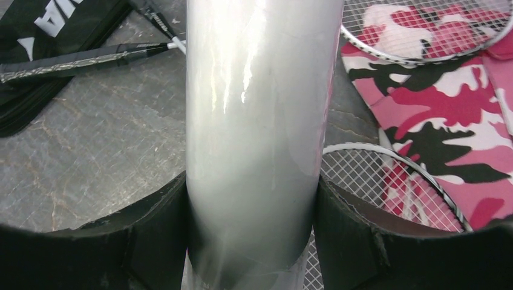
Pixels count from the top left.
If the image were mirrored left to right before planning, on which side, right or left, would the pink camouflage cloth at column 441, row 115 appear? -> Left.
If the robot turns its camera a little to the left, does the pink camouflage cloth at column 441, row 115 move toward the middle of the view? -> No.
